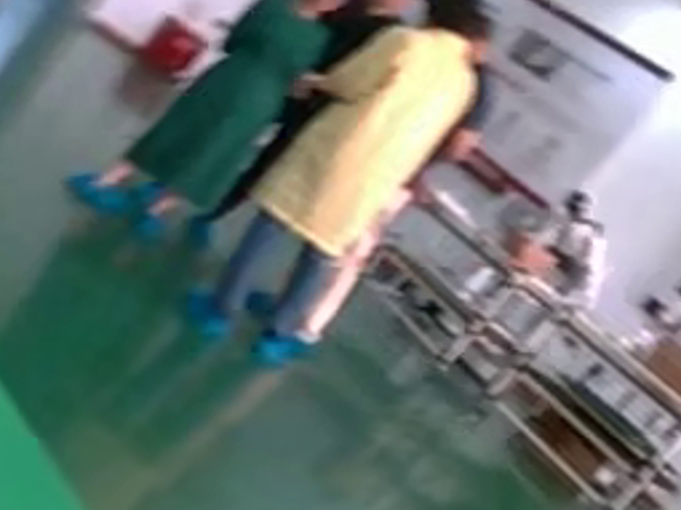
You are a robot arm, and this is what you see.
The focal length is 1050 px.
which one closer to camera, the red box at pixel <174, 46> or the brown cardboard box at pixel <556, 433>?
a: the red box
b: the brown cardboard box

b

